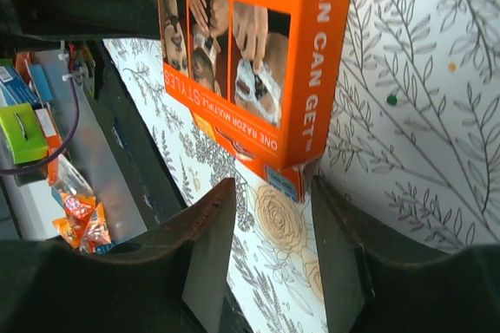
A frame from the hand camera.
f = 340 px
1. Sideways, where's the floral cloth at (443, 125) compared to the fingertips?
right 51 millimetres
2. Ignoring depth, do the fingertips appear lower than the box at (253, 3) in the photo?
yes
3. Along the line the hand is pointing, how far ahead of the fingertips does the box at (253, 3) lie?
28 millimetres
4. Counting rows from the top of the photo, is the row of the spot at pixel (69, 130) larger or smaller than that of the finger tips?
smaller
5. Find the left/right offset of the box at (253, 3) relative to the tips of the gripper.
left 7 millimetres
